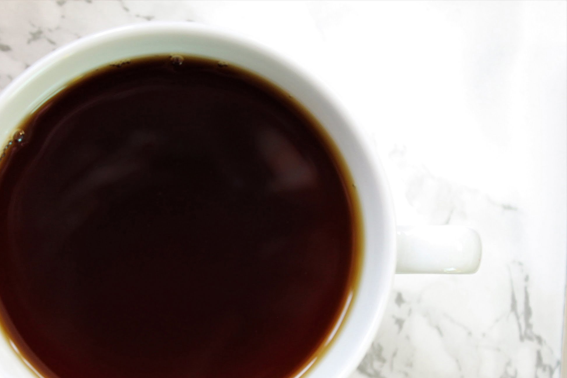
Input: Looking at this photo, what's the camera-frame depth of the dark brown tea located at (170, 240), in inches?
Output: The camera is 8.4 inches from the dark brown tea located at (170, 240).
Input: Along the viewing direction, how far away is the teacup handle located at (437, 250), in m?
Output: It's roughly 0.197 metres from the lens.
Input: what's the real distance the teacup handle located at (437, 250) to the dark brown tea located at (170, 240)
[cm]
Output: 5.9 centimetres or so.
